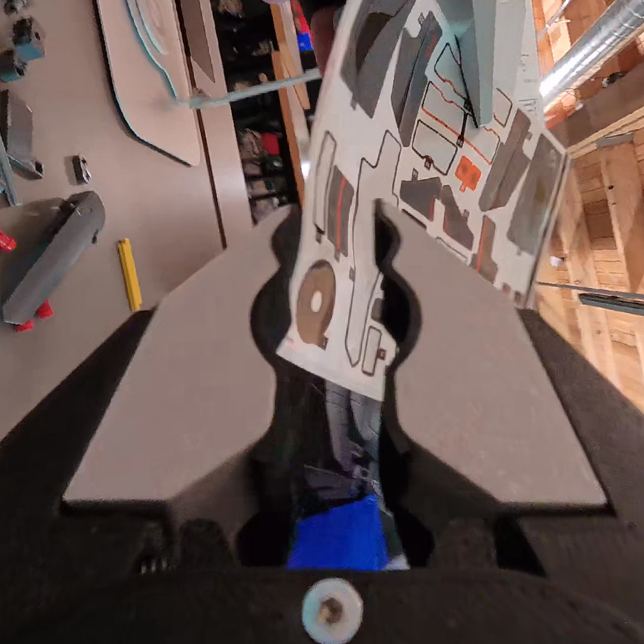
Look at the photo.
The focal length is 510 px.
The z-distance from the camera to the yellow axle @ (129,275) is 300mm.
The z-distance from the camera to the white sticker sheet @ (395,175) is 187mm.
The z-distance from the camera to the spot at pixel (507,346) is 86mm.
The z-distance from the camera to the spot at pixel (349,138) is 170mm.
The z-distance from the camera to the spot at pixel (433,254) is 108mm.
